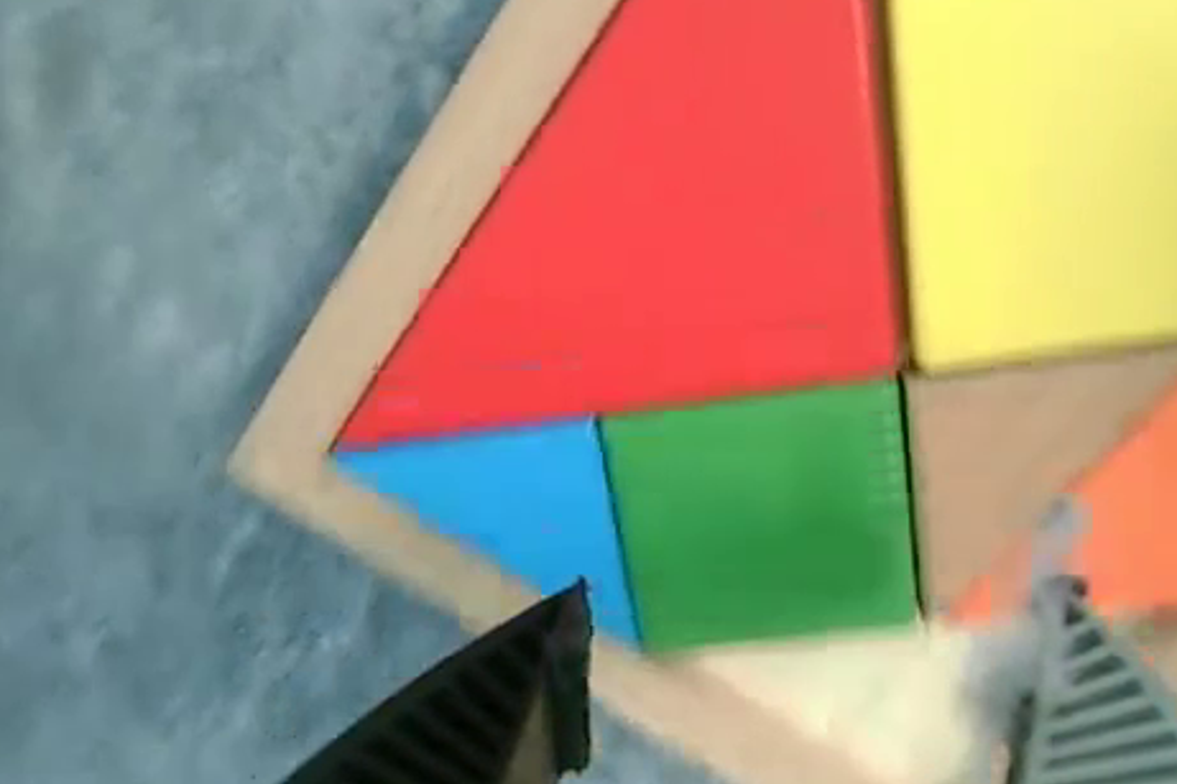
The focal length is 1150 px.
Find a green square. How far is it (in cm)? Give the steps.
Location: (762, 504)
Edge pixels: (622, 532), (906, 500)
Size in the image = √((906 - 622)² + (532 - 500)²) = 286 px
True size ≈ 3.5 cm
Depth = focal length · true size / size in the image = 1150 · 3.5 / 286 = 14.1 cm
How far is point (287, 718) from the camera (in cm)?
17.2
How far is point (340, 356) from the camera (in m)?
0.139
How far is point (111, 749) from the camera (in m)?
0.177
